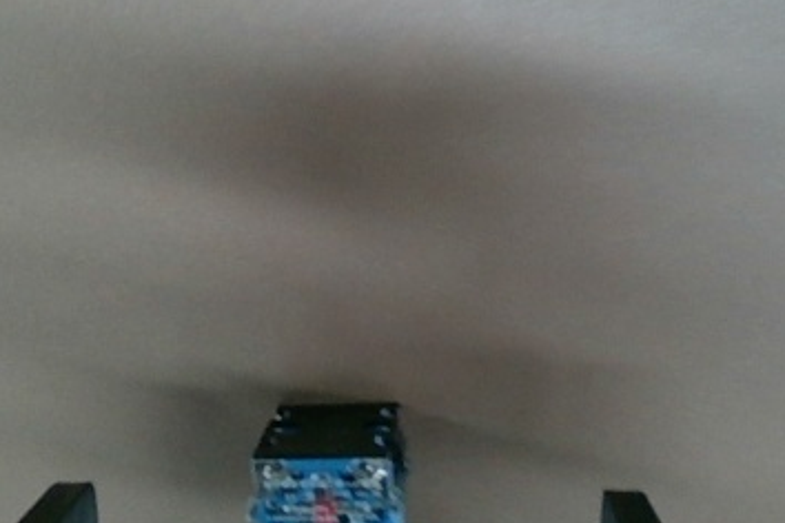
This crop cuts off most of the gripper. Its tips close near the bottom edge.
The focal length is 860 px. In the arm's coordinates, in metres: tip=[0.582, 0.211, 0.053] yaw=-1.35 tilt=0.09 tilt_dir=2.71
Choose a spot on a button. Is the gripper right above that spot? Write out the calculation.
Button: pixel (331, 515)
Where the gripper would land: (382, 386)
Error right in the picture ≈ -0.010 m
Error up in the picture ≈ -0.020 m
Picture right, in the arm's axes = (cos(yaw), sin(yaw)) = (cos(-1.35), sin(-1.35)) = (0.219, -0.976)
Picture up, in the arm's axes = (-sin(yaw), cos(yaw)) = (0.976, 0.219)
Move = error right * picture right + error up * picture up = -0.010 * (0.219, -0.976) + (-0.020) * (0.976, 0.219) = (-0.022, 0.005) m
Goal = tip + move = (0.582, 0.211) + (-0.022, 0.005) = (0.560, 0.216) m
Length of the move = sqrt((-0.022)^2 + 0.005^2) = 0.023 m
Lined up (within 0.02 m)? 0.023 >= 0.02, so no
